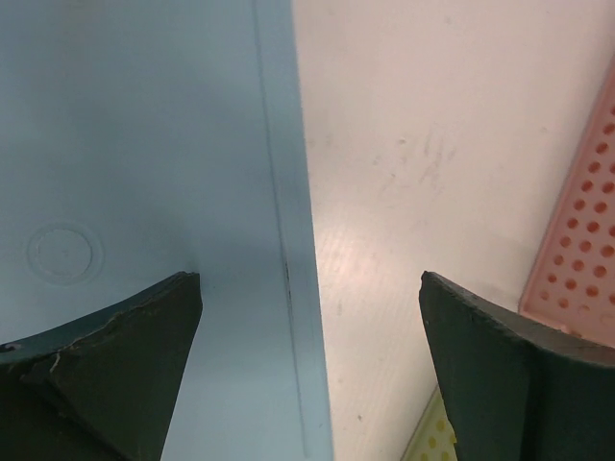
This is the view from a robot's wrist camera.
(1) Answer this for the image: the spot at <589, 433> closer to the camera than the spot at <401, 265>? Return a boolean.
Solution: True
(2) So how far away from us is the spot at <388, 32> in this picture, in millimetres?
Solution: About 236mm.
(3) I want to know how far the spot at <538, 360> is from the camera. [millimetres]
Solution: About 71mm.
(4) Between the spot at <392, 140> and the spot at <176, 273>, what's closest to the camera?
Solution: The spot at <176, 273>.
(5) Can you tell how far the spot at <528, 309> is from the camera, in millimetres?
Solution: About 295mm.
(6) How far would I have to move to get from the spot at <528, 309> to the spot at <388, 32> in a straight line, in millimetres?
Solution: About 232mm.
